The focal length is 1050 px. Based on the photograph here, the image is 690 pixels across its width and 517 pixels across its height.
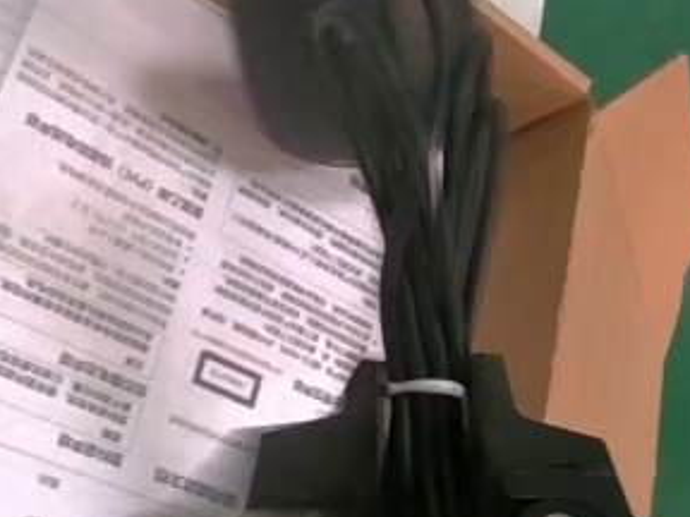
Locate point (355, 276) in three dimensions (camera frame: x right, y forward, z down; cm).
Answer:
(0.3, 30.8, 0.6)

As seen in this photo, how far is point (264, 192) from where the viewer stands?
0.300 m

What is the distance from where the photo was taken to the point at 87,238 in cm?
26.9

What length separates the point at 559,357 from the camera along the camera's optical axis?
265mm

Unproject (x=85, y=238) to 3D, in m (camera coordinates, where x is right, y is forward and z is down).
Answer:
(-0.066, 0.269, -0.005)

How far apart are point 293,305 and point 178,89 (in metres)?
0.067

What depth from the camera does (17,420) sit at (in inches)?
9.82

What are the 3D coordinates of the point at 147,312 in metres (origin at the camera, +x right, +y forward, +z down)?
(-0.051, 0.273, 0.015)

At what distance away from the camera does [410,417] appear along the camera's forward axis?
0.469ft

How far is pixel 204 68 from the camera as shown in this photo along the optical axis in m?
0.298

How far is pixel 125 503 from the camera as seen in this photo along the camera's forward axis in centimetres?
25.8

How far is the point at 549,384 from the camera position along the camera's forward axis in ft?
0.847

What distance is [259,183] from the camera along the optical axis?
0.299 meters
